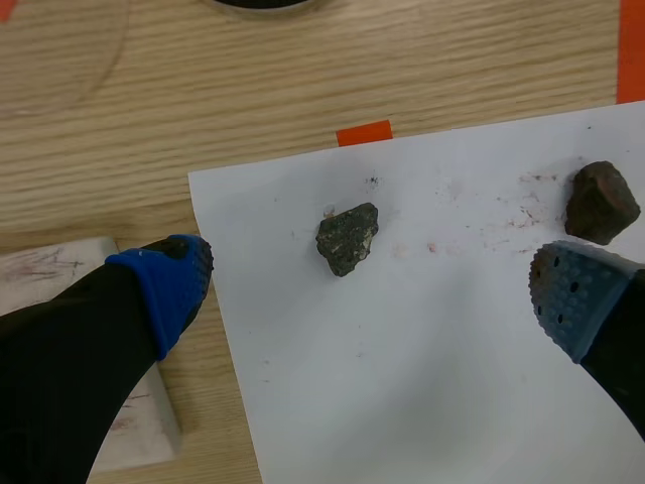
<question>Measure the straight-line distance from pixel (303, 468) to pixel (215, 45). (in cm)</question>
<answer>Around 18.5 cm, point to point.</answer>
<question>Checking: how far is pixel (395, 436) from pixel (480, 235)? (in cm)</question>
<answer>It's about 10.0 cm.</answer>
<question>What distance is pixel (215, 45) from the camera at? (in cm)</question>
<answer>14.0 cm, roughly.</answer>
